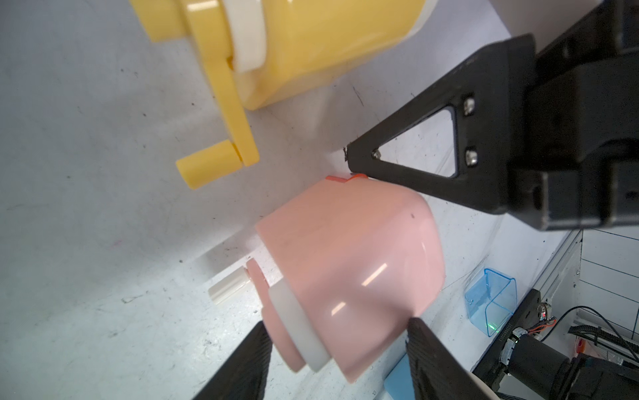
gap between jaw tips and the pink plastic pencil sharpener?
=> ~1.5 in
